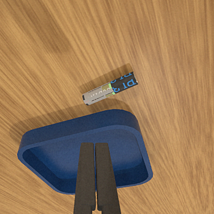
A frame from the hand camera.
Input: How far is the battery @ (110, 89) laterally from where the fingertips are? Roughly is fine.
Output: Right by 13 mm.
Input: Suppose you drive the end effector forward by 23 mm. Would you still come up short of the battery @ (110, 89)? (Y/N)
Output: Y.
